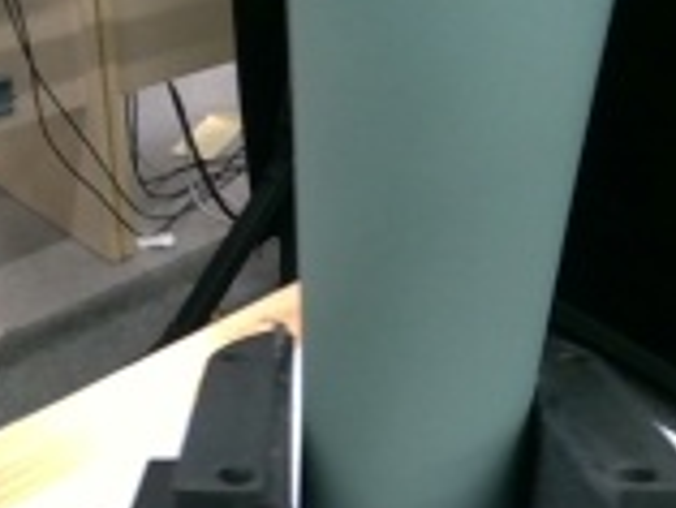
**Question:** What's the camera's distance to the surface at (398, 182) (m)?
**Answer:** 0.077m

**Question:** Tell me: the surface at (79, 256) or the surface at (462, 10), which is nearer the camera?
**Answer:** the surface at (462, 10)

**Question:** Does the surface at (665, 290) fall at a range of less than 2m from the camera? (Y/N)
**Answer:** Y

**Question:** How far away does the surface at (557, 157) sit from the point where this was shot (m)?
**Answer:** 0.079m

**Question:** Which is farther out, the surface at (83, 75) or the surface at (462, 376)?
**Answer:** the surface at (83, 75)

